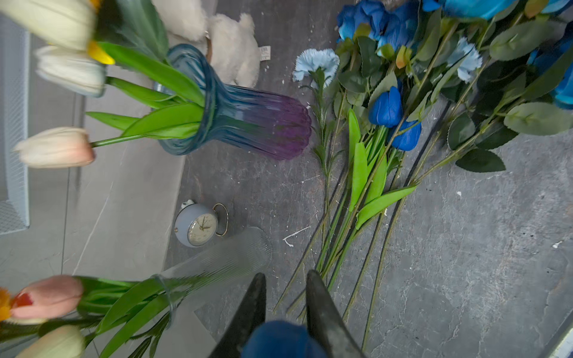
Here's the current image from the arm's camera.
To face the plush toy head-on, the hand should translate 107 millimeters to the left and 124 millimeters up.
The gripper's vertical error to the blue tulip near (385,115), expressed in its own frame, is 36 millimeters up.
The blue tulip near (385,115) lies ahead of the gripper tips, along the gripper axis, by 182 millimeters.
In the left-right direction, the blue tulip near (385,115) is displaced from the claw by 119 millimeters to the right.
